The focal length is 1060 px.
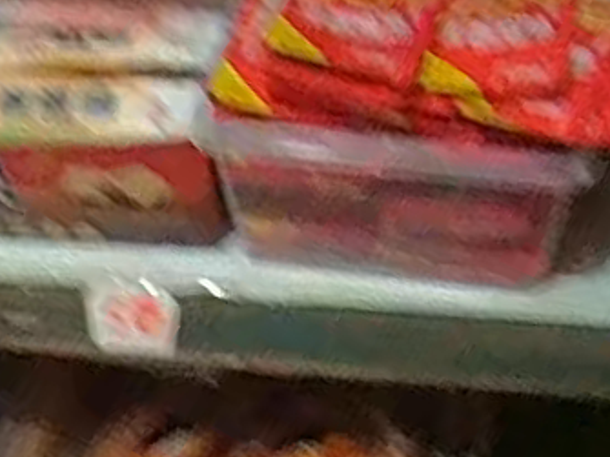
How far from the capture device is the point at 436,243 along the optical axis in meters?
0.523

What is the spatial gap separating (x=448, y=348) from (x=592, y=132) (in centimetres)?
12.8

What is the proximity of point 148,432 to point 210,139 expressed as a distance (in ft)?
0.779

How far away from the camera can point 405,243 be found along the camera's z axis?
52.8 centimetres

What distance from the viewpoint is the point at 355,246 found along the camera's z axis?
53.7cm

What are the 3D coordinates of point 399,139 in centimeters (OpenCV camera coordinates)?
(4.1, -3.9, 46.7)

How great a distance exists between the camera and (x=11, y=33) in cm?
59.1

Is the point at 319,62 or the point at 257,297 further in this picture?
the point at 257,297

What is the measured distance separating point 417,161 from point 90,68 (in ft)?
0.647

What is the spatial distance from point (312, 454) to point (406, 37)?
0.284 metres

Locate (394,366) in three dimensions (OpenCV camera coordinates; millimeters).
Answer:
(44, 69, 524)

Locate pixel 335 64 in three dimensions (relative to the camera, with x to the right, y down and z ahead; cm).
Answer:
(1.4, -7.1, 46.6)

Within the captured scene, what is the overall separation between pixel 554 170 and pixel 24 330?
0.891 ft

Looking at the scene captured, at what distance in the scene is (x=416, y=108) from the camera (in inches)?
18.24

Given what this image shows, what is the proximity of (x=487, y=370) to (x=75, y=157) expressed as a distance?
0.740 feet

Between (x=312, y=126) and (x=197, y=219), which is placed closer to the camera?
(x=312, y=126)

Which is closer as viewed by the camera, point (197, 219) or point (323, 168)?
point (323, 168)

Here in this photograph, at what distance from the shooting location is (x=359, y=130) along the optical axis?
0.470 meters

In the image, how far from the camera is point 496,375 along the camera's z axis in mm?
515

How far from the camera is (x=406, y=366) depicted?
52.2 cm

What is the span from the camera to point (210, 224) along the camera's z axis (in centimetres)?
54.5
